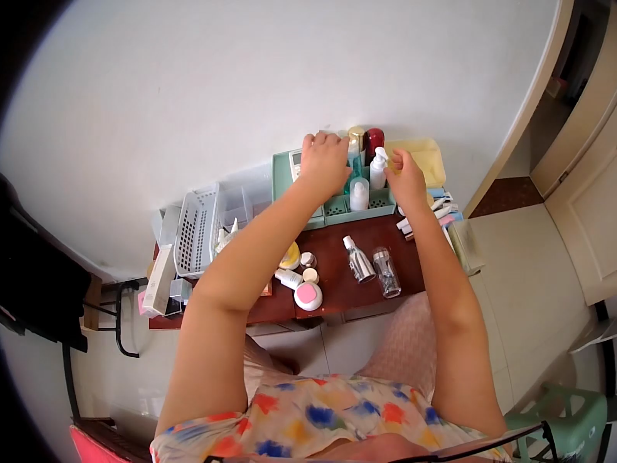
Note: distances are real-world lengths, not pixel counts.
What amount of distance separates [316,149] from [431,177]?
0.446 m

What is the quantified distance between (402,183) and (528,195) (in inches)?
55.25

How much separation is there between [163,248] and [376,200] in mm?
612

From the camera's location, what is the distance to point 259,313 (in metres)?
0.556

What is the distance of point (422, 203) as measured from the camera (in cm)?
39.0

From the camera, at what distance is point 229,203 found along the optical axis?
679 millimetres

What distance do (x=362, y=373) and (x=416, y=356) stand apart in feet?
0.493

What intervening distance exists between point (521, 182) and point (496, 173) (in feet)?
2.726

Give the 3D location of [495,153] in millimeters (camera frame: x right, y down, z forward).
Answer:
(624, -280, 588)

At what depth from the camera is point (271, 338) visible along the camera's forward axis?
0.943 meters

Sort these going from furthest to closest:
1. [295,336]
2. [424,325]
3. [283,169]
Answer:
[295,336] → [283,169] → [424,325]

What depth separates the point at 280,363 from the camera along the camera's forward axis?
0.882 m

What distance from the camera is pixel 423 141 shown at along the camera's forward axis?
23.13 inches

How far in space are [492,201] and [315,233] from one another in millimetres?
1160

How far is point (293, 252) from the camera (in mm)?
528

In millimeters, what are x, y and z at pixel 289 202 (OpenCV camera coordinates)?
(-28, -42, 347)

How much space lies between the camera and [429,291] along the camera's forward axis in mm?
366

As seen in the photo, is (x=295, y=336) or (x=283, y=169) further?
(x=295, y=336)

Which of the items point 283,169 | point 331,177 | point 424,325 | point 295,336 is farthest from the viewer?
point 295,336

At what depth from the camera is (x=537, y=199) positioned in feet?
3.331

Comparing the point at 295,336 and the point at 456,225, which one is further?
the point at 295,336

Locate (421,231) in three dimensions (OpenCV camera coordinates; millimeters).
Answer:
(195, -1, 378)
